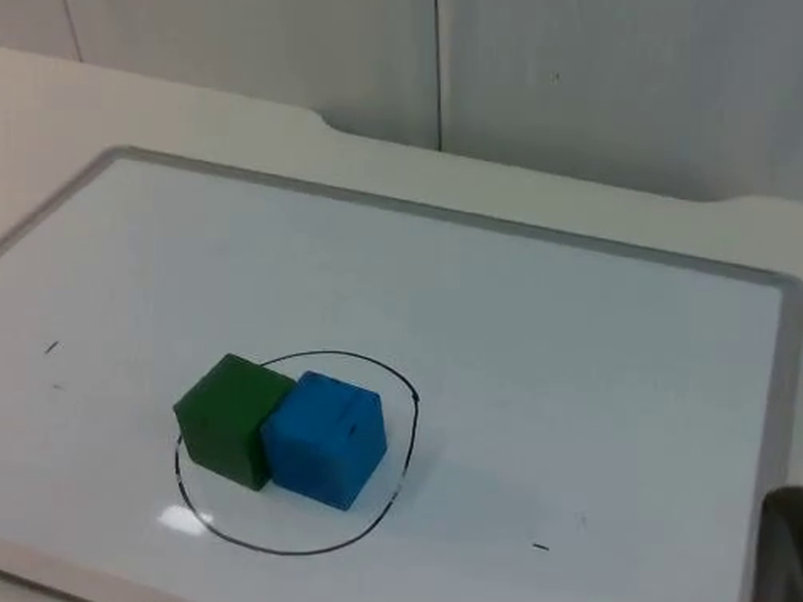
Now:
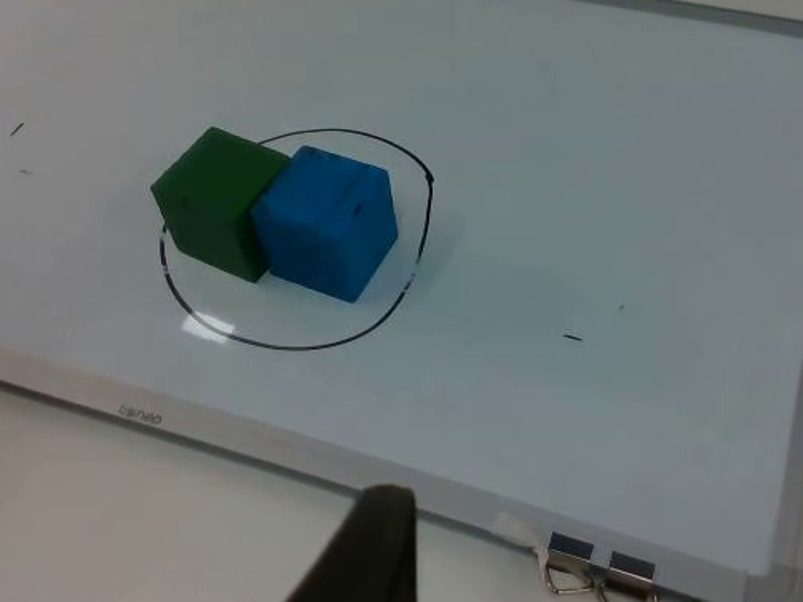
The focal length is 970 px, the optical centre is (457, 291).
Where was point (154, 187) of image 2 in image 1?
[176, 407]
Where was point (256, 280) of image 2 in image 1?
[259, 488]
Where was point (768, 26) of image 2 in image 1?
[710, 268]
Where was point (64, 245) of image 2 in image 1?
[89, 454]
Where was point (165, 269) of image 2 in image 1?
[178, 477]
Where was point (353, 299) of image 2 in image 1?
[346, 507]
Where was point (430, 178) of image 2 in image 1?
[416, 397]
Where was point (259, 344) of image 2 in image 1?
[260, 548]
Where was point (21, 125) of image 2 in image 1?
[56, 343]
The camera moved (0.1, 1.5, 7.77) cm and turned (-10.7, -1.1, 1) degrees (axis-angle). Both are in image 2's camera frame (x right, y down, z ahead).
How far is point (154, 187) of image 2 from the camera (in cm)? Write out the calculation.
Same point in image 1: (176, 407)
Lens distortion: small
Without the rotation = (176, 407) rotated by (10.7, 1.1, -1) degrees = (198, 230)
Disparity in x = 198 - 154 = 44 px
Pixels from centre = 198 - 457 = -259 px
Depth = (focal length × move right - pixels from centre × move ahead) / disparity = (970 × 0.1 - (-259) × 7.77) / 44 = (97 - (-2012.43)) / 44 = 2109.43 / 44 = 47.9 cm
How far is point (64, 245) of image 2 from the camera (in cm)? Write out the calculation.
Same point in image 1: (89, 454)
Lens distortion: small
Without the rotation = (89, 454) rotated by (10.7, 1.1, -1) degrees = (116, 277)
Disparity in x = 116 - 64 = 52 px
Pixels from centre = 116 - 457 = -341 px
Depth = (focal length × move right - pixels from centre × move ahead) / disparity = (970 × 0.1 - (-341) × 7.77) / 52 = (97 - (-2649.57)) / 52 = 2746.57 / 52 = 52.8 cm
